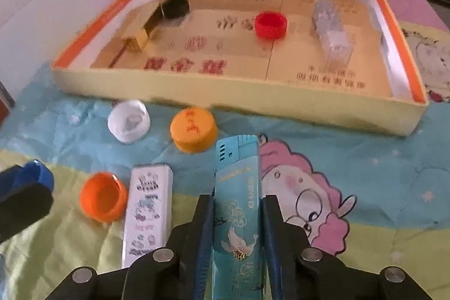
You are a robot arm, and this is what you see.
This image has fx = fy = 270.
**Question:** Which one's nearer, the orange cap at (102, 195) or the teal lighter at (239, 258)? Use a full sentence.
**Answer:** Of the orange cap at (102, 195) and the teal lighter at (239, 258), the one in front from the camera's view is the teal lighter.

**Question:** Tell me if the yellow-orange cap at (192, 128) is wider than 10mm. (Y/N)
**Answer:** Y

